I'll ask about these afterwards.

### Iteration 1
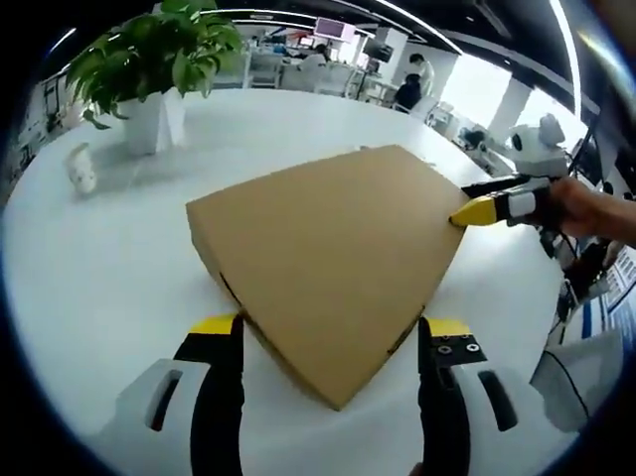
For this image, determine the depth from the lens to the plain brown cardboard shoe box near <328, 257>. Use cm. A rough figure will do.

12 centimetres

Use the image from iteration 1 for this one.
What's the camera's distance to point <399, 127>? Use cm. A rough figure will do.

73 centimetres


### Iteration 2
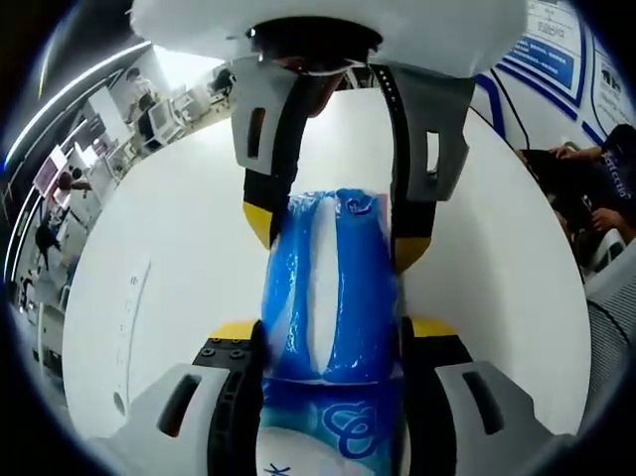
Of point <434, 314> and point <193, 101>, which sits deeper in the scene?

point <193, 101>


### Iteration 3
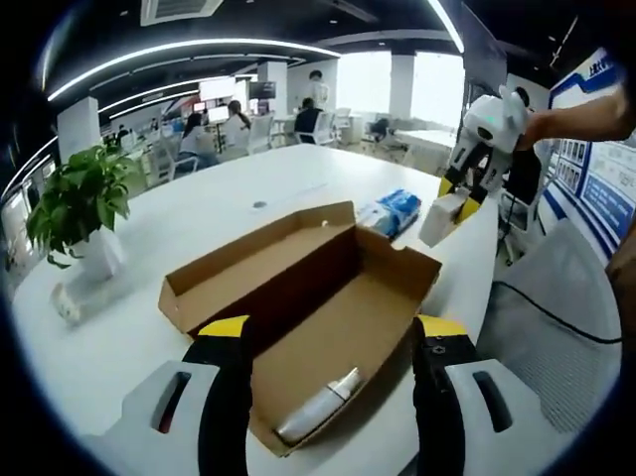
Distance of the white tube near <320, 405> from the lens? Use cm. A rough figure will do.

16 centimetres

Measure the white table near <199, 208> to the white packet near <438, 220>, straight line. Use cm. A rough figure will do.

62 centimetres

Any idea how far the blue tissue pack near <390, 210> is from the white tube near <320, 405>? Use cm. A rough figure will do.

38 centimetres

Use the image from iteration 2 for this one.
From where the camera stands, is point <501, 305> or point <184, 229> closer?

point <501, 305>

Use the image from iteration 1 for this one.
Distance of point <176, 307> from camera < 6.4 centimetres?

no

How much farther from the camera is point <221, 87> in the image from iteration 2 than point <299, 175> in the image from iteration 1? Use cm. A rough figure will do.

302 centimetres

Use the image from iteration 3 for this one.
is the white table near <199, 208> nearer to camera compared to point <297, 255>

no

